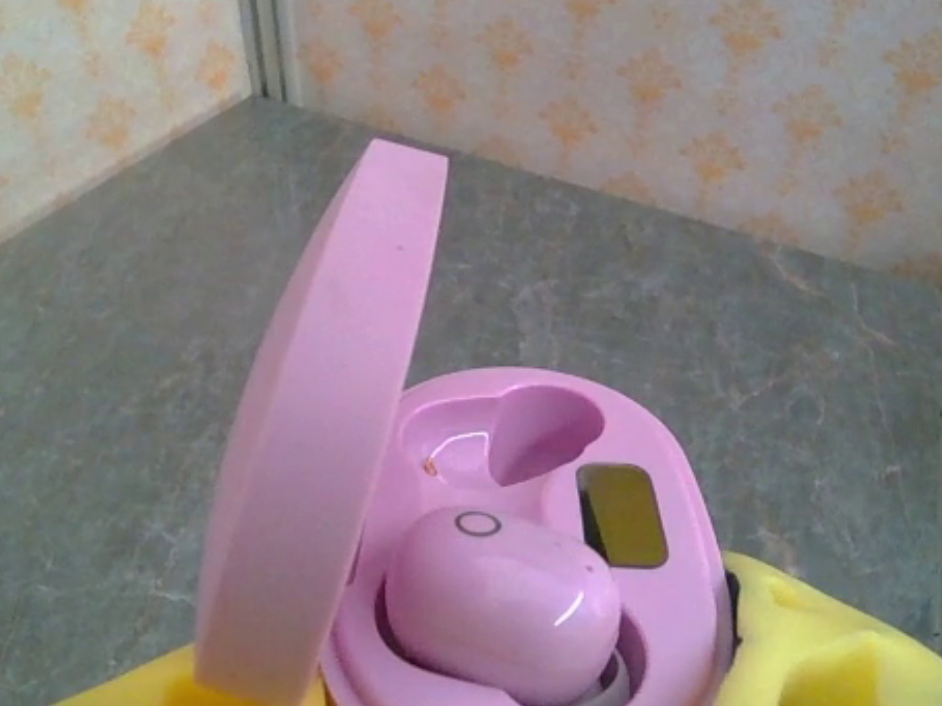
- A cursor meant for the pink earbud at pixel column 502, row 601 was placed on the lid by mistake. Which direction, as seen in this photo, corrects it: right or left?
Options: right | left
- right
- Which border of the image, right or left, is nearer to the lid?
Options: left | right
- left
